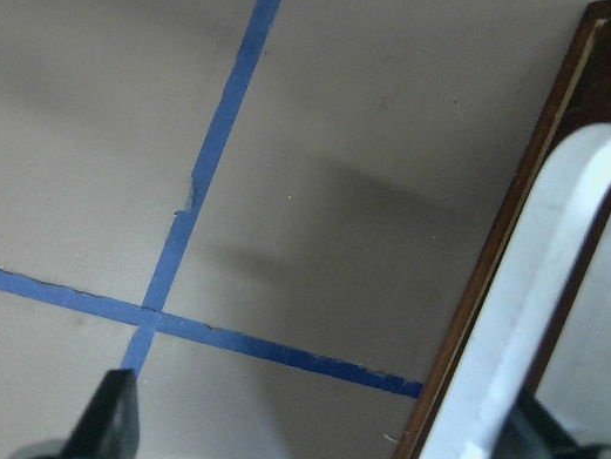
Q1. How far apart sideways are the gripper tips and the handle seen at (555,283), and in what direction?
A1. Looks like 6.6 cm to the right.

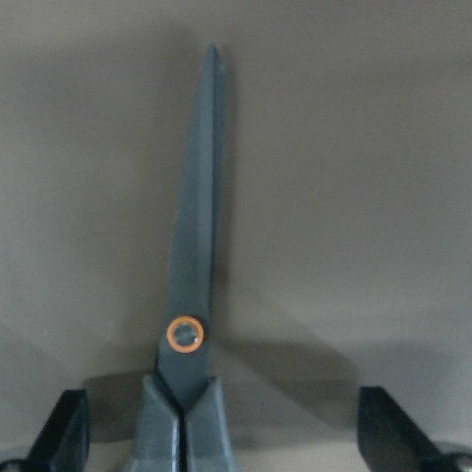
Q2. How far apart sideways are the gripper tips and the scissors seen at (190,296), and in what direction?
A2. Looks like 1.1 cm to the left.

